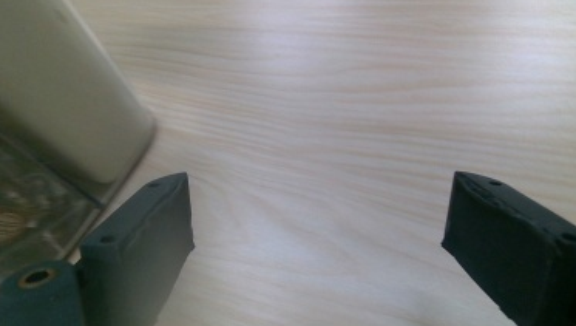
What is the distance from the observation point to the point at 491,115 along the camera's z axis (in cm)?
18.0

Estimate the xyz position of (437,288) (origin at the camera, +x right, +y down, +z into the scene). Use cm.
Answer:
(6.2, 5.2, 13.7)

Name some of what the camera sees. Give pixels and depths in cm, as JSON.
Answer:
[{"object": "box", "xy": [31, 147], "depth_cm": 15.3}]

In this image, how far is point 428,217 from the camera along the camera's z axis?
0.155 metres

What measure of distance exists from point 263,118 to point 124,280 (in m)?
0.161

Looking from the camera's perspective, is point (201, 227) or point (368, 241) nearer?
point (368, 241)

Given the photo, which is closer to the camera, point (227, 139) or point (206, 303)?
point (206, 303)

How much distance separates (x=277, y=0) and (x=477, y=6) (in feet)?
0.529

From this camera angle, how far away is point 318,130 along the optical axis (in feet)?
0.658

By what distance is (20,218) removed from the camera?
0.155m

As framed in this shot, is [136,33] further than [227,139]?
Yes

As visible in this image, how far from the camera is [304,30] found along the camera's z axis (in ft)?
0.866

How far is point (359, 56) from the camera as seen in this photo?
0.232 m

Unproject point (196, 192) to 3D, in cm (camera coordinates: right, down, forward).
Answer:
(-5.2, 1.7, 19.3)

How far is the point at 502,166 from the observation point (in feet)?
0.531

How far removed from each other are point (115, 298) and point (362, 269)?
10.8cm

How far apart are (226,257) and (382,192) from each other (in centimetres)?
8.4

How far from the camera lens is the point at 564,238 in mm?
65
